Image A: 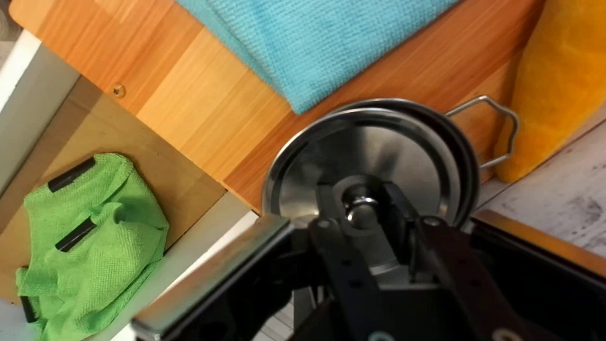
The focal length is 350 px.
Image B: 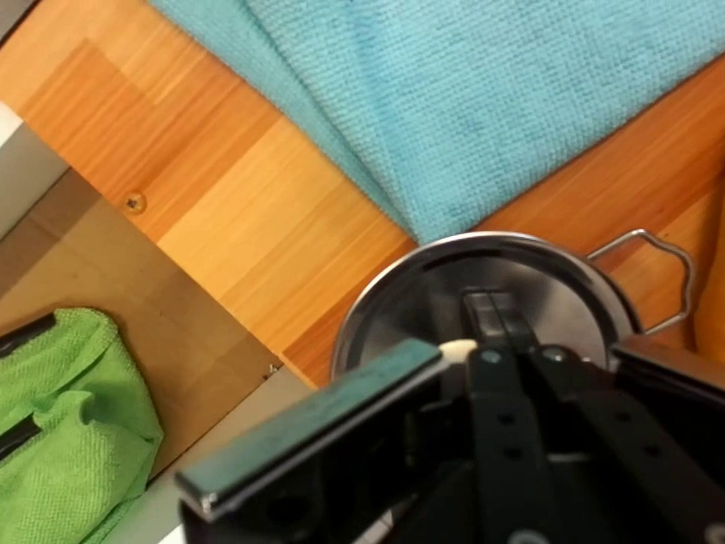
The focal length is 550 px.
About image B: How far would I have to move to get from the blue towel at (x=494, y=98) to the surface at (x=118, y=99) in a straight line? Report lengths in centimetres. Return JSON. {"estimate_cm": 12.6}
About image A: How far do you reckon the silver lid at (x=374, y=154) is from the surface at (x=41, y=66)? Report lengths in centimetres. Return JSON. {"estimate_cm": 20.7}
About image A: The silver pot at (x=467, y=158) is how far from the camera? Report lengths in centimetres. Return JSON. {"estimate_cm": 17.4}
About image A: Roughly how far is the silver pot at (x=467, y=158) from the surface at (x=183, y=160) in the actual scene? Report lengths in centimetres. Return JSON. {"estimate_cm": 23.8}
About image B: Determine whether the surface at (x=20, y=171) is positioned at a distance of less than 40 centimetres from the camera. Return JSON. {"estimate": true}
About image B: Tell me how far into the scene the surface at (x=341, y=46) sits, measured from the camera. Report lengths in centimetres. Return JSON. {"estimate_cm": 16.9}
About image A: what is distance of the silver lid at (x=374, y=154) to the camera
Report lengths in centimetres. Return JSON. {"estimate_cm": 17.9}
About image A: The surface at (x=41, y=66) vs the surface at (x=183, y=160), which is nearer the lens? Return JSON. {"estimate": "surface at (x=41, y=66)"}
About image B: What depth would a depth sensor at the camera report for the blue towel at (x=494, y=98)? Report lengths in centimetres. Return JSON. {"estimate_cm": 17.6}
